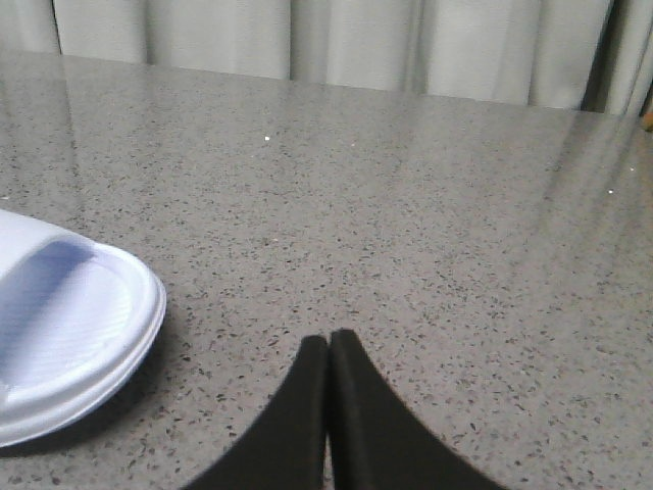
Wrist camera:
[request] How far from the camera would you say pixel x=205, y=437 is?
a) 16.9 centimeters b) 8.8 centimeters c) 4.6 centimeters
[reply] a
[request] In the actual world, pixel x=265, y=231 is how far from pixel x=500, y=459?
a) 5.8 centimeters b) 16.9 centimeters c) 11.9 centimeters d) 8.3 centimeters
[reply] b
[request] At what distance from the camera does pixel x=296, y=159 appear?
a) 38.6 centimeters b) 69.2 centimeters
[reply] a
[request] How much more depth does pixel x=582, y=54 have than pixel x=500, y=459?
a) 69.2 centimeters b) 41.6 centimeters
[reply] b
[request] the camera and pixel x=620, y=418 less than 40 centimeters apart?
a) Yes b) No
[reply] a
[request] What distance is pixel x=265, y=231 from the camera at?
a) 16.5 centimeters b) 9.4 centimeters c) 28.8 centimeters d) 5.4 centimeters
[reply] c
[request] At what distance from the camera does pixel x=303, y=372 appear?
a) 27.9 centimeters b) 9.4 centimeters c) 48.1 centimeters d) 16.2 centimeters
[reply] b
